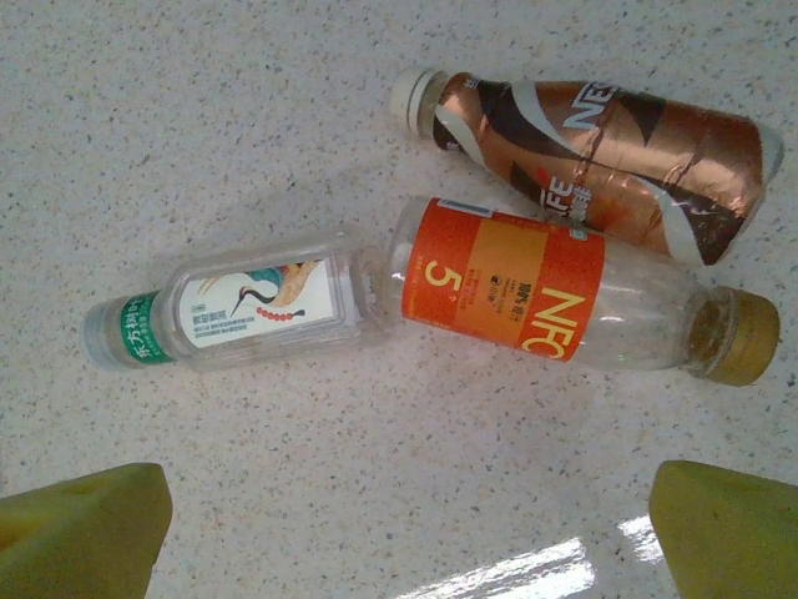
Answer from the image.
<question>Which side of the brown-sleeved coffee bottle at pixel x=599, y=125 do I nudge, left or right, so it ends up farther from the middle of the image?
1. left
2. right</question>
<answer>1</answer>
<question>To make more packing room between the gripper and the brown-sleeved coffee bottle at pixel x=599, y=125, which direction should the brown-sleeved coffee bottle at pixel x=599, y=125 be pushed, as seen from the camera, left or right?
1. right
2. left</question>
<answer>1</answer>
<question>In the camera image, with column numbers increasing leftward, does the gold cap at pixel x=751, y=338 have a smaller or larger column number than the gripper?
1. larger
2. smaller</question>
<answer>2</answer>
